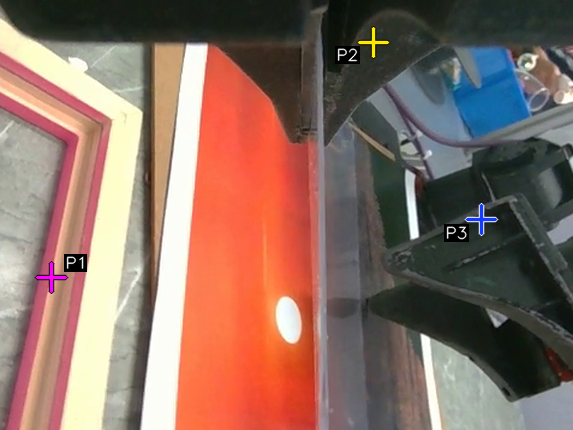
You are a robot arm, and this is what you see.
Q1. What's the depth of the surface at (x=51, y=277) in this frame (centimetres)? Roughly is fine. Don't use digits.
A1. Eighteen centimetres

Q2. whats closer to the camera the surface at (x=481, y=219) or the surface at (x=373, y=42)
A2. The surface at (x=373, y=42)

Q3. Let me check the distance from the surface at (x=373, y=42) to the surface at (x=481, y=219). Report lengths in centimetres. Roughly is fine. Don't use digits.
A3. Twenty-five centimetres

